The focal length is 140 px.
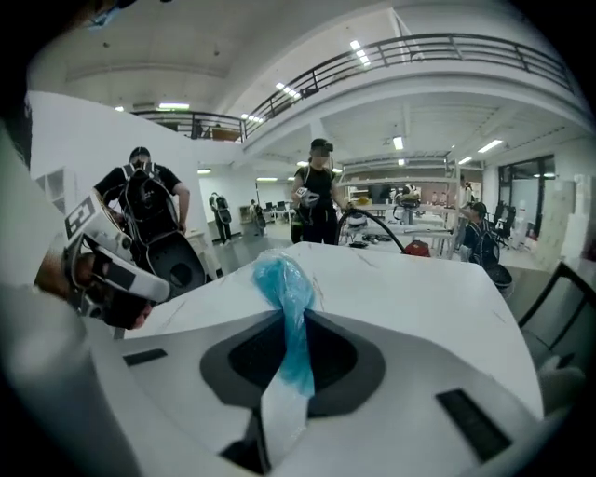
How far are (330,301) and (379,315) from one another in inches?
3.81

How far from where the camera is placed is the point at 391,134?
8.520 feet

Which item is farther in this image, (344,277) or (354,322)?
(344,277)

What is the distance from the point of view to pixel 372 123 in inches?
89.13

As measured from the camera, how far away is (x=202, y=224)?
169.6 cm

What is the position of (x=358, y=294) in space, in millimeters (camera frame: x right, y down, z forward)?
(129, 110, 270)

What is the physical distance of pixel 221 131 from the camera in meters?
3.13

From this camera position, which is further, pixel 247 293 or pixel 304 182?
pixel 304 182

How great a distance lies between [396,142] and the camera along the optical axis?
2531mm

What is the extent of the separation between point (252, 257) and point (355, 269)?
9.312ft

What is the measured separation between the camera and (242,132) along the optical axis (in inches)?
135.92

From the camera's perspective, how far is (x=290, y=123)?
2.31m

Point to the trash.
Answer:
(282, 279)

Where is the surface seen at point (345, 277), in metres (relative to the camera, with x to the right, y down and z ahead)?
(0.121, 0.089, 0.341)

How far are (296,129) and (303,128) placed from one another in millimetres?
128

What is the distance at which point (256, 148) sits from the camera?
3.13m

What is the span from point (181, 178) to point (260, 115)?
10.691ft

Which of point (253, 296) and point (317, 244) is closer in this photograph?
point (253, 296)
